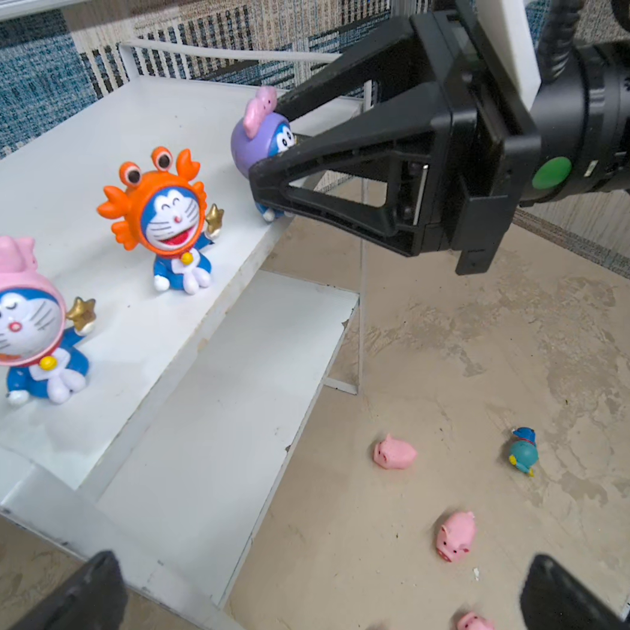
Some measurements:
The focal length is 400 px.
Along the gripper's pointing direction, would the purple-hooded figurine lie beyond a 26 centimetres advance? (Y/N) N
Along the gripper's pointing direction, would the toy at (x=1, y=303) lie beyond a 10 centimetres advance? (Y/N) N
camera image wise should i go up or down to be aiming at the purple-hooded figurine up
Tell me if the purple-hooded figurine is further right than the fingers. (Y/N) N
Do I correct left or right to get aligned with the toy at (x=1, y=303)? left
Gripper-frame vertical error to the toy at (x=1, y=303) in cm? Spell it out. five centimetres up
